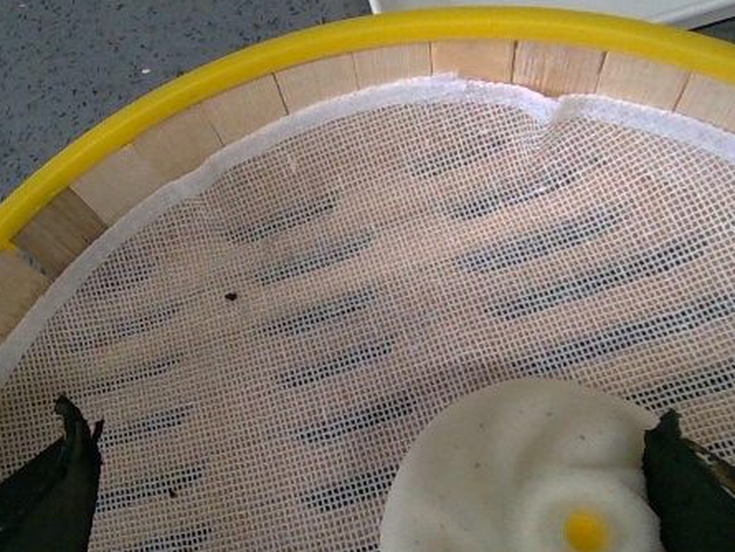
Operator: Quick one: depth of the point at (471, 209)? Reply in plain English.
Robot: Around 158 mm.
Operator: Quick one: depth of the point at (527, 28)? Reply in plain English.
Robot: Around 138 mm.
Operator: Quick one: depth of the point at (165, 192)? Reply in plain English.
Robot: Around 156 mm.
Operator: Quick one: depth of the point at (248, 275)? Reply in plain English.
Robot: Around 159 mm.
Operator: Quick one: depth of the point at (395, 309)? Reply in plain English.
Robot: Around 152 mm.
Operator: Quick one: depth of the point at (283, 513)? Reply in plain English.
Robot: Around 134 mm.
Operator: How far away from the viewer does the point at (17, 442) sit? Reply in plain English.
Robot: Estimated at 142 mm.
